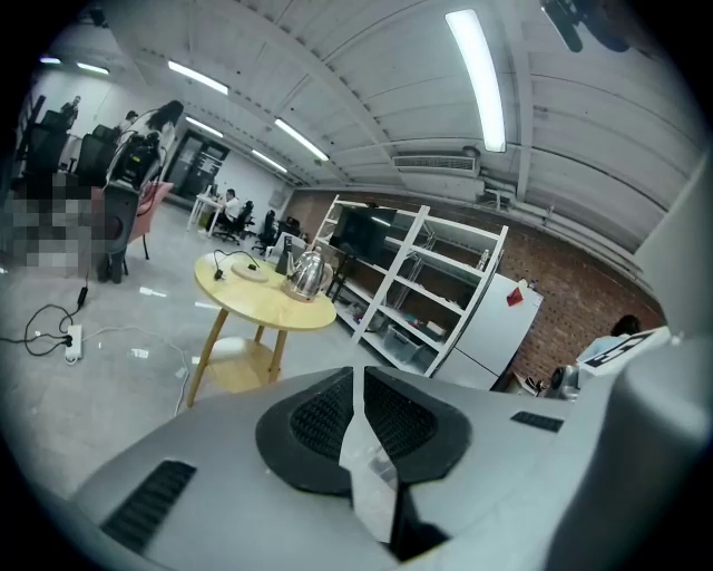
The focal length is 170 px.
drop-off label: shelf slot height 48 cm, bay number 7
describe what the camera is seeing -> A wide fisheye view past a gripper's black fingers shows a small round table with a metal kettle on it, in an office with white shelving and people in the background.
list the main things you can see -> A round wooden table, a metal kettle, white shelves, a white fridge-like cabinet, office chairs, a power strip and a few people.
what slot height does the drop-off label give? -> The label gives a shelf slot height of 48 cm.
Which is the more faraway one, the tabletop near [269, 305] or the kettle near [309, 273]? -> the kettle
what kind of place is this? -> It's an open office or lab space with a shiny grey floor, a brick wall and strip lights on the ceiling.
